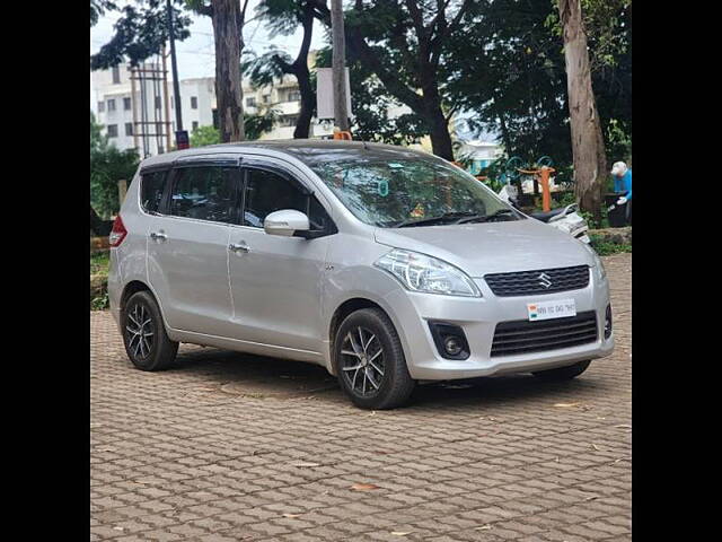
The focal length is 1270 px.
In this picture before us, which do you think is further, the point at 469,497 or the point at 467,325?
the point at 467,325

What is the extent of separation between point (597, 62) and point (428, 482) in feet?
84.4

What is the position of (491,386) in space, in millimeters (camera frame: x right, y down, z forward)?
(961, 853, 9375)

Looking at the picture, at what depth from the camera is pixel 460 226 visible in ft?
29.3

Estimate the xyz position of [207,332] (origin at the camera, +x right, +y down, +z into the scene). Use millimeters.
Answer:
(-1209, 483, 9977)

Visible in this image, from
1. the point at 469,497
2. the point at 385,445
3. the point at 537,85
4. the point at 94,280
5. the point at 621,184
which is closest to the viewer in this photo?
the point at 469,497

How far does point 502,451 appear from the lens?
23.5 ft

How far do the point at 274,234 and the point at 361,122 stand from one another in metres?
32.3

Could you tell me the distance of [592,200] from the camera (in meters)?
23.1

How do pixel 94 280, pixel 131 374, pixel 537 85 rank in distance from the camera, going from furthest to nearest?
pixel 537 85, pixel 94 280, pixel 131 374

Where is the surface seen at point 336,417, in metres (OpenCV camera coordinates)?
(-0.16, 0.97, 8.41)

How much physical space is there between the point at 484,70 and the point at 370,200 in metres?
29.7

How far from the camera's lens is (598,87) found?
35125 mm

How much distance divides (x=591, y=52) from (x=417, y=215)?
2159 cm

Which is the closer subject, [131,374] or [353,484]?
[353,484]

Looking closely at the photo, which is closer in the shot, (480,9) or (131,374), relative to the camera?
(131,374)

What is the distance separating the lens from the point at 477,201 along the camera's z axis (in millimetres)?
9578

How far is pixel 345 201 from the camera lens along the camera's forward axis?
356 inches

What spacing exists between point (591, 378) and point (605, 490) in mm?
3452

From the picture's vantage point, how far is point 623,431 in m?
7.58

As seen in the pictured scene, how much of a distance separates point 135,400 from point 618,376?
3639 millimetres

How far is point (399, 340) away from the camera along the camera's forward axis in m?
8.28

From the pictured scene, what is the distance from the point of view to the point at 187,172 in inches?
415
